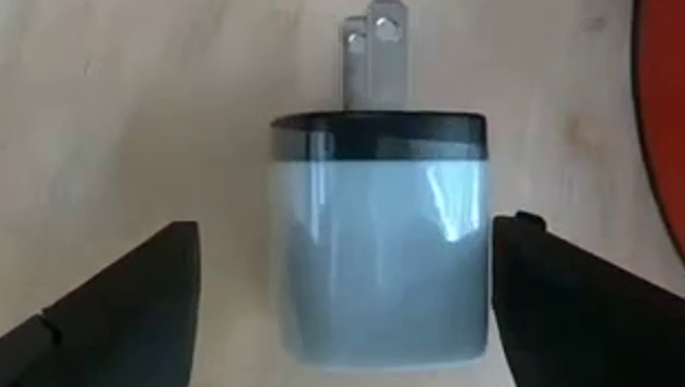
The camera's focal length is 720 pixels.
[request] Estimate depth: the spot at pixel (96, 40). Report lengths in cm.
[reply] around 11.9 centimetres
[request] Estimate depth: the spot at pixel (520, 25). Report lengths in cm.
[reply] around 13.4 centimetres
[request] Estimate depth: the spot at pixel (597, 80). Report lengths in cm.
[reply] around 13.7 centimetres
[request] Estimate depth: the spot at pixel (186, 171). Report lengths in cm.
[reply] around 12.2 centimetres
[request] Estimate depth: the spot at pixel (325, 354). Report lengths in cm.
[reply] around 10.2 centimetres
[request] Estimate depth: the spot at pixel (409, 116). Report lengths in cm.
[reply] around 10.0 centimetres
